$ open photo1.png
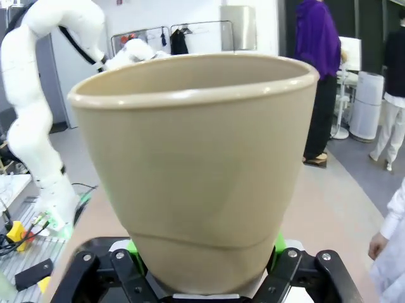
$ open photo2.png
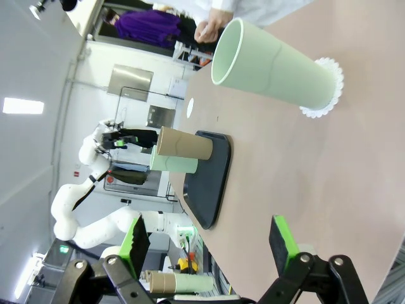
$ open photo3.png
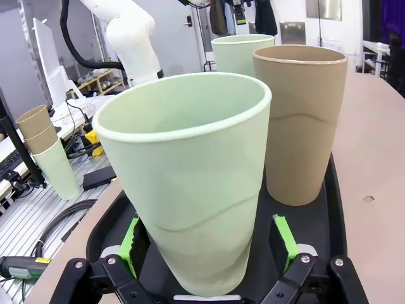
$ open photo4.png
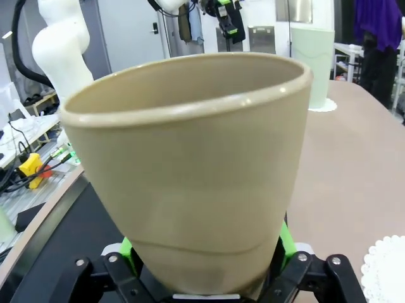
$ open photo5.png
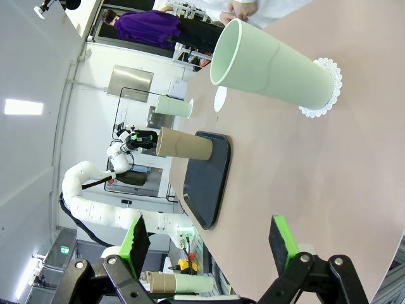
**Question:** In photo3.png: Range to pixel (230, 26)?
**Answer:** Roughly 133.8 in

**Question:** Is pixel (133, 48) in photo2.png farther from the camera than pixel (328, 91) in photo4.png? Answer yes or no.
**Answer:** Yes

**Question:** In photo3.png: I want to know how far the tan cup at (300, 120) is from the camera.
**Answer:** Roughly 6.8 in

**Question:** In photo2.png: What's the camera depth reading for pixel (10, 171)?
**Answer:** Roughly 83.1 in

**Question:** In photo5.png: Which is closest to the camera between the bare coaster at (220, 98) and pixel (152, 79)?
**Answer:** The bare coaster at (220, 98)

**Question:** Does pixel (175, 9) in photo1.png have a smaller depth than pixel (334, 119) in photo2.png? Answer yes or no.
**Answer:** No

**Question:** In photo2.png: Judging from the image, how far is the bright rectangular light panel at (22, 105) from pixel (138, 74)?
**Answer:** Roughly 96.5 in

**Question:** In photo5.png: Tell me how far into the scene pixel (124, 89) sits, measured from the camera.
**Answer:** Roughly 163.4 in

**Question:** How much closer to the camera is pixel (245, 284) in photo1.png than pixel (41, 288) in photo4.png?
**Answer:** 2.5 in

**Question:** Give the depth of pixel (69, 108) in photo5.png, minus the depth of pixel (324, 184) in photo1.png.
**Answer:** 80.9 in

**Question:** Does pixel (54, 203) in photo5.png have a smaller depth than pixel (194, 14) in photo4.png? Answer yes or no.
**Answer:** No

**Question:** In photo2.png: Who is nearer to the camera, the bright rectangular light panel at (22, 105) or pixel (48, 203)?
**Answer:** The bright rectangular light panel at (22, 105)

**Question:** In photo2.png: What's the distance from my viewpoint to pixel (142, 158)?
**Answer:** Roughly 171.5 in

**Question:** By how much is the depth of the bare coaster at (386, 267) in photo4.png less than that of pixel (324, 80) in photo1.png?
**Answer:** 60.6 in

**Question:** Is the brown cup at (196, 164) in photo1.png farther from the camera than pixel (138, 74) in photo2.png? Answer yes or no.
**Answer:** No

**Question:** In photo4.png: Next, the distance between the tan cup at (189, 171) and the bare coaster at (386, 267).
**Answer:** Roughly 8.3 in

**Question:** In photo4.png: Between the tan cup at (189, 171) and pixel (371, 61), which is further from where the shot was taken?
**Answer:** Pixel (371, 61)

